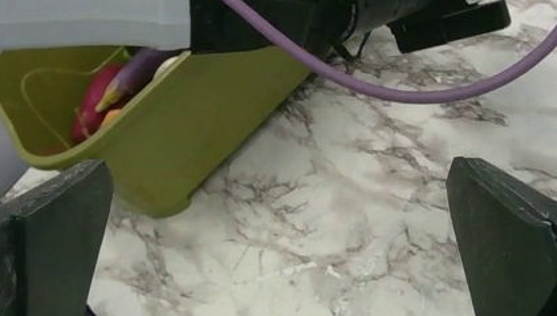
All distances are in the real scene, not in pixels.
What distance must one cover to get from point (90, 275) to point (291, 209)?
1.482 feet

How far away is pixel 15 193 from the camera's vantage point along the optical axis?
80.9 centimetres

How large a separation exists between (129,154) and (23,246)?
1.485 feet

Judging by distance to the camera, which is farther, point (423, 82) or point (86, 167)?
point (423, 82)

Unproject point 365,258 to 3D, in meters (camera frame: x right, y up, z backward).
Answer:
(0.078, -0.088, -0.523)

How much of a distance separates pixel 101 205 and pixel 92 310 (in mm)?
539

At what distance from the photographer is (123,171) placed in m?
0.56

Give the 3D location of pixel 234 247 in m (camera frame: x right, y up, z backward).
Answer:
(-0.044, -0.089, -0.596)

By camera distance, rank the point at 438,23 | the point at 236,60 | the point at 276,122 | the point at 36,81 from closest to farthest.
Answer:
1. the point at 438,23
2. the point at 236,60
3. the point at 276,122
4. the point at 36,81

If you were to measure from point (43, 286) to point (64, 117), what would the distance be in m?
0.66

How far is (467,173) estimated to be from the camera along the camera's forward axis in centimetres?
13.8

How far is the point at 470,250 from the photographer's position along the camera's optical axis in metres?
0.14

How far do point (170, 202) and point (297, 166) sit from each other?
140mm

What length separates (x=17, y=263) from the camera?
10.3 centimetres

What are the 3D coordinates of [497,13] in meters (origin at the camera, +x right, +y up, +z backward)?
(0.165, 0.108, -0.414)

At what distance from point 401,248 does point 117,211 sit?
0.35 metres

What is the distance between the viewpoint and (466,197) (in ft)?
0.45

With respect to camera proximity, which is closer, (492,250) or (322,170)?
(492,250)

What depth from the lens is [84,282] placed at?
0.14 metres

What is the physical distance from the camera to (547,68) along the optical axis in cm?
53.4

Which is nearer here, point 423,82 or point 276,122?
point 423,82

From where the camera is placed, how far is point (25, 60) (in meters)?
0.69

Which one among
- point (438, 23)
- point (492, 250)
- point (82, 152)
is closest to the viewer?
point (492, 250)
